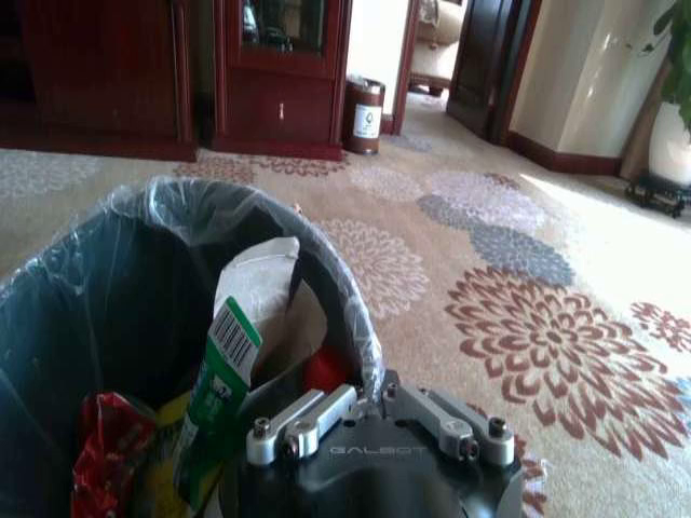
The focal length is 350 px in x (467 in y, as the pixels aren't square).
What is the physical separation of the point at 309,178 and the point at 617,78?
2.08 metres

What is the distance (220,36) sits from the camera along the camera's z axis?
140.3 centimetres

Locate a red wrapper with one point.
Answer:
[103, 442]

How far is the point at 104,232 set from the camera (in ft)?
0.70

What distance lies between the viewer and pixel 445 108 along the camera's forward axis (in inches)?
135.75

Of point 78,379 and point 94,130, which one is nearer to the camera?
point 78,379

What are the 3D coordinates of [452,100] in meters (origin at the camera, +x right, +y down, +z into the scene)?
(0.938, -1.120, 3.199)

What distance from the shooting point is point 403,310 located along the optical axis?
0.91m

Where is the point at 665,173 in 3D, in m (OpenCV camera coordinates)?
(1.746, -0.381, 1.939)

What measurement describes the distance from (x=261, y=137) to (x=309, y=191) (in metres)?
0.40

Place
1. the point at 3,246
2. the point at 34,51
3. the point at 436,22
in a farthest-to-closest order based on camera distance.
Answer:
the point at 436,22, the point at 34,51, the point at 3,246

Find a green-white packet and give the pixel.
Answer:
(222,378)

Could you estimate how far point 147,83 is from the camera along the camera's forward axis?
129.7 centimetres

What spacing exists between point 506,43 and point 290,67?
1.84m

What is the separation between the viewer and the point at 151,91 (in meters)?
1.31

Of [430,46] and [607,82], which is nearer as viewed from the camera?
[607,82]

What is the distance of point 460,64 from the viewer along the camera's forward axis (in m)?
3.10

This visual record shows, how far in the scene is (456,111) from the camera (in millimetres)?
3152

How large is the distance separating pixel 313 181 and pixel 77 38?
0.89m
